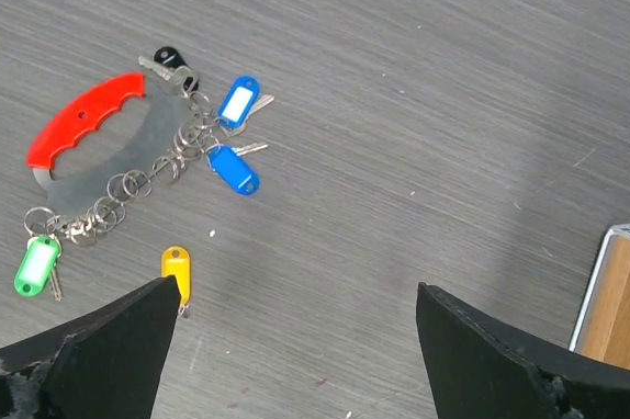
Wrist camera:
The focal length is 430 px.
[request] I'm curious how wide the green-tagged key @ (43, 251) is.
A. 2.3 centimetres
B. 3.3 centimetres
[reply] A.
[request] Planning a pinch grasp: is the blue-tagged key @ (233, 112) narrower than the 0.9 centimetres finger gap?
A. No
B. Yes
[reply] A.
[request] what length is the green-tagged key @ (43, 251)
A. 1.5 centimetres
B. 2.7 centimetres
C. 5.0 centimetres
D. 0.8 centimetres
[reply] C.
